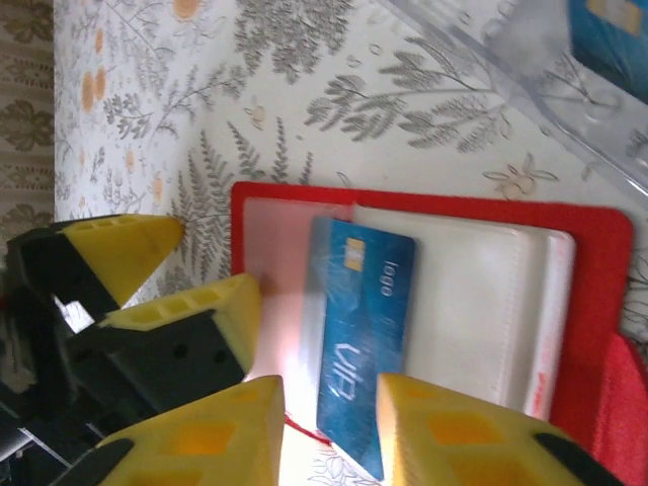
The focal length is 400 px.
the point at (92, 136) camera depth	385 millimetres
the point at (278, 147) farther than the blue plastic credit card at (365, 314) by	40 millimetres
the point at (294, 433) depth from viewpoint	186 millimetres
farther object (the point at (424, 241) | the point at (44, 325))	the point at (44, 325)
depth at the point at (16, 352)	145 millimetres
